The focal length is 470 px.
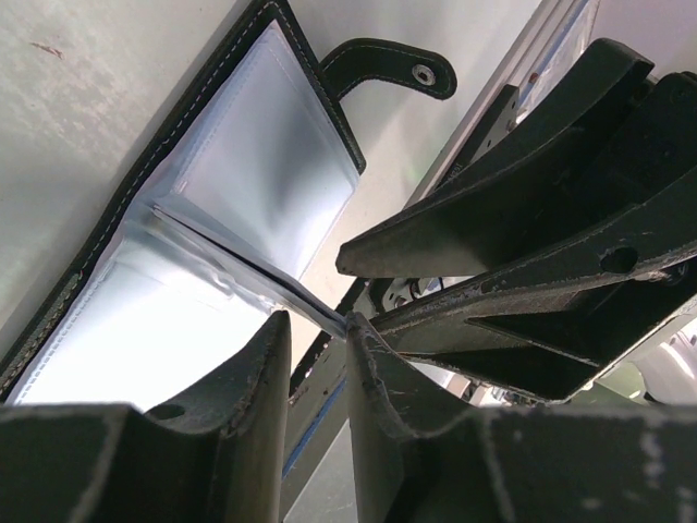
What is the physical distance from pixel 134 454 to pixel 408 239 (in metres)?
0.154

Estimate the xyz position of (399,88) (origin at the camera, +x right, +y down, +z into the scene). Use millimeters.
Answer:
(25, -85, 232)

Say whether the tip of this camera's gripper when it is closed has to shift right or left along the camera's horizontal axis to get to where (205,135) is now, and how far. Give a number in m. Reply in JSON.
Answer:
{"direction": "left", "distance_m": 0.032}

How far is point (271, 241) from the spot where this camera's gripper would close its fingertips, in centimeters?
4.9

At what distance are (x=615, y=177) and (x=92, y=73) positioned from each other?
0.544ft

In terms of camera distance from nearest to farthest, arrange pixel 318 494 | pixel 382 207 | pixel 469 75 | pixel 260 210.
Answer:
pixel 260 210 < pixel 382 207 < pixel 469 75 < pixel 318 494

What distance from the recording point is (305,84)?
0.546 feet

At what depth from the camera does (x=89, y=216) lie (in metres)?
0.123

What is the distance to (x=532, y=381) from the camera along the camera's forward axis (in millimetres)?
174

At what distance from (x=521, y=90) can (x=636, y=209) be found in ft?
0.980

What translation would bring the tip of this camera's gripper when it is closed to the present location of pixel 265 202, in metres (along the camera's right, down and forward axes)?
(-0.021, -0.040, 0.022)

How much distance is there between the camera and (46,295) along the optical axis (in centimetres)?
12.2

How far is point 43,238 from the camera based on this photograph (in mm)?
114

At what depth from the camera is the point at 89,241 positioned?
12.6cm

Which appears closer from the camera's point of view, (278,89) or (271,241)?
(278,89)

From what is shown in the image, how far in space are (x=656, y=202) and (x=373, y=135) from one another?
13.0 cm

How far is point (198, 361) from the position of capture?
0.609ft

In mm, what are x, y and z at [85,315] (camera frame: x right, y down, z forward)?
(-76, 15, 129)

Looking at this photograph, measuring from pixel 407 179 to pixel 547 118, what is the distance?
12.6 centimetres

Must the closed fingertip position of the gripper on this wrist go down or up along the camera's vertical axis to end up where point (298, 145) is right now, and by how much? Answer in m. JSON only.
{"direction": "up", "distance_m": 0.062}

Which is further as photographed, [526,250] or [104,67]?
[526,250]

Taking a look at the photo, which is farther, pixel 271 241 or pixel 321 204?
pixel 321 204

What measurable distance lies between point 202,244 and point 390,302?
7.94 inches

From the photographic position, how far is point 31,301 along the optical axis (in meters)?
0.119

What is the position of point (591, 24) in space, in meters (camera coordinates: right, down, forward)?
(0.256, -0.250, 0.505)

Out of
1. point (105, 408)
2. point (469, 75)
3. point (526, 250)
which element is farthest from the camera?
point (469, 75)

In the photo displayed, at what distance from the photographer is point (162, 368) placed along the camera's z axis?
16.9 cm
